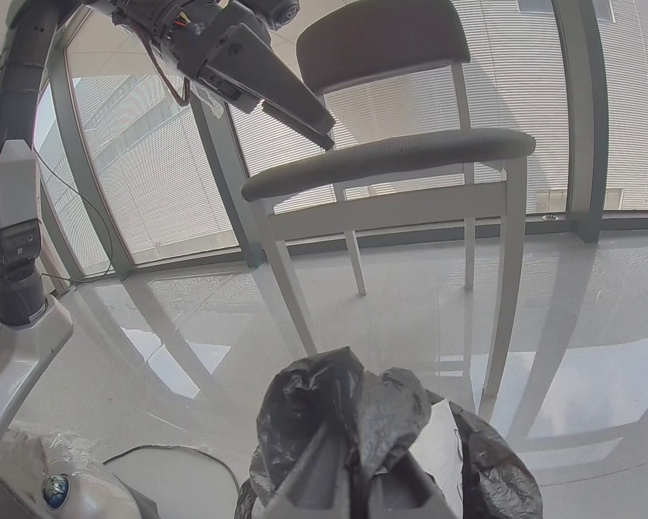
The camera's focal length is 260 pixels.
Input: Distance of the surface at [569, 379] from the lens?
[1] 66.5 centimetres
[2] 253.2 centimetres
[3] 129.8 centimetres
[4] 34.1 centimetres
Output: [4] 34.1 centimetres
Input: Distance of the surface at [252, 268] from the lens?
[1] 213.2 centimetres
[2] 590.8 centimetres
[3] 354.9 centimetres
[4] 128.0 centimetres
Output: [4] 128.0 centimetres
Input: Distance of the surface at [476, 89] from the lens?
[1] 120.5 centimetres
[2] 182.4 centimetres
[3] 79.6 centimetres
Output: [3] 79.6 centimetres
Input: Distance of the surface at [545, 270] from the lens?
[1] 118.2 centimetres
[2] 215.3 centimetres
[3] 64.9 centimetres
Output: [3] 64.9 centimetres
